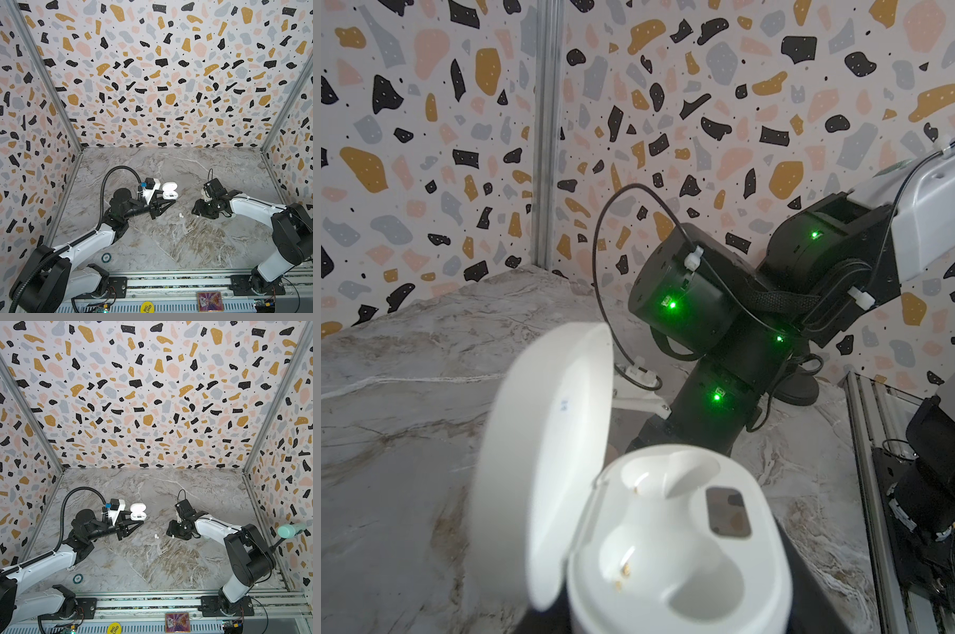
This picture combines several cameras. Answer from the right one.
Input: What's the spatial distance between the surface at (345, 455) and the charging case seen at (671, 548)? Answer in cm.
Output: Approximately 41.9 centimeters.
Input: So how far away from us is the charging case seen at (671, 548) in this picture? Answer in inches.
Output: It's 2.6 inches away.
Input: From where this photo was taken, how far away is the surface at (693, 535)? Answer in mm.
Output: Roughly 67 millimeters from the viewpoint.
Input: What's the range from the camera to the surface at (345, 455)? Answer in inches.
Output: 14.4 inches from the camera.
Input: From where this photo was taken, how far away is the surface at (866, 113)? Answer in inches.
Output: Maybe 21.6 inches.
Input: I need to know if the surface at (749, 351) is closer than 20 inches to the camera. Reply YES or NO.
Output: YES
